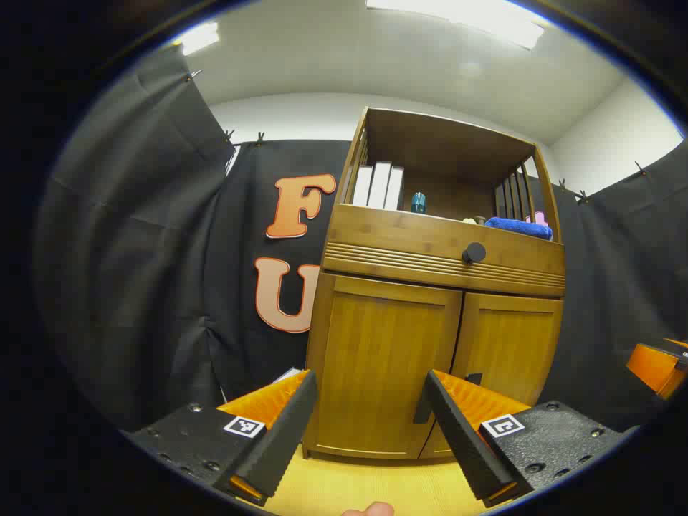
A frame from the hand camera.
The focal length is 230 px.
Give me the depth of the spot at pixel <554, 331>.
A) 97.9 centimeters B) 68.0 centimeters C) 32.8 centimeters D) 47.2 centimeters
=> C
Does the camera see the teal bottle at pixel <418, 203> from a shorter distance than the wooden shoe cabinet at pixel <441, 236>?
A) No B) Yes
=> A
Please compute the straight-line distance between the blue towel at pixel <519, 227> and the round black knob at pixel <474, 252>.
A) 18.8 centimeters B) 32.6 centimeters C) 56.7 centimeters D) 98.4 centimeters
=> A
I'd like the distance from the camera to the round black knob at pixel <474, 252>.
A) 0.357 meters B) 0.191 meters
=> A
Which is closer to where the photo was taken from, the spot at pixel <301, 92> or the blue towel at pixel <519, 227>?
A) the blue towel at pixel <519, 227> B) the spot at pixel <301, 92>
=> A
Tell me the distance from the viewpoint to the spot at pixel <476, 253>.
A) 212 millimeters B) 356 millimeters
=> B
